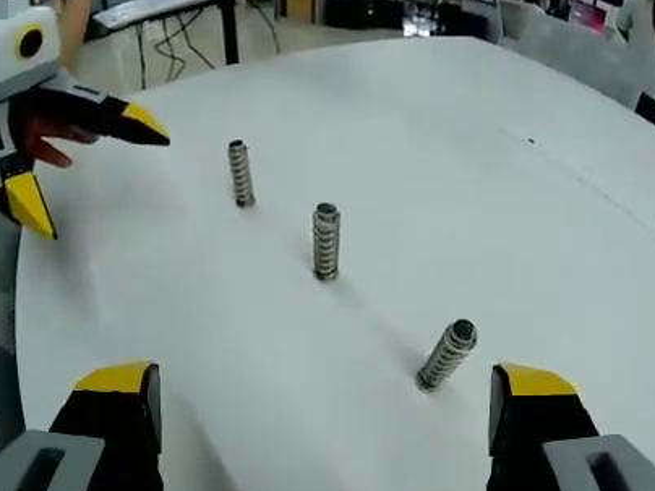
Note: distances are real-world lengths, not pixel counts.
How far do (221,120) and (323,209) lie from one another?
283mm

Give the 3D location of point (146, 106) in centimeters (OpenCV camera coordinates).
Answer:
(-28.1, -21.4, 45.0)

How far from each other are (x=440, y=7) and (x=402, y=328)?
5.019 meters

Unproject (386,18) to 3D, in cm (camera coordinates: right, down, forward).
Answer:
(89.6, -325.8, 414.3)

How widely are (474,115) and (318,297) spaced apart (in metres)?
0.376

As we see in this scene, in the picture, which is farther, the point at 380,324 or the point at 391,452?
the point at 380,324

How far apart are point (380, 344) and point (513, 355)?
0.287 ft

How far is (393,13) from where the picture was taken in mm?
4078

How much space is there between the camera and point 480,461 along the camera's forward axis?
0.143 meters

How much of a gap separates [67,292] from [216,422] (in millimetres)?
159

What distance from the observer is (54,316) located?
7.53 inches

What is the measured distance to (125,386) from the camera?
0.267ft

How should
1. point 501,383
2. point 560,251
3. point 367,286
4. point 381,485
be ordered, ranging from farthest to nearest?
1. point 560,251
2. point 367,286
3. point 381,485
4. point 501,383

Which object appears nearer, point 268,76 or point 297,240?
point 297,240

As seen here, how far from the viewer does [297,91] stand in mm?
470

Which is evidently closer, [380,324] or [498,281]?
[380,324]

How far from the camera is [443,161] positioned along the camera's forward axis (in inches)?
13.52

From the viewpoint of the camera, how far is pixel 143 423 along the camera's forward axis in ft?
0.235

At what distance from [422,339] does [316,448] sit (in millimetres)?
90

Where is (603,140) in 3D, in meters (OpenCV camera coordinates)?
(0.491, -0.173, 0.439)

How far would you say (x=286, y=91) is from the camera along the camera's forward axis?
1.540 ft

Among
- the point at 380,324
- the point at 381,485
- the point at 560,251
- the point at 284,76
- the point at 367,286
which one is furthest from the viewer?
the point at 284,76

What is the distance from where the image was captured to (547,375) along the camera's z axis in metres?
0.088
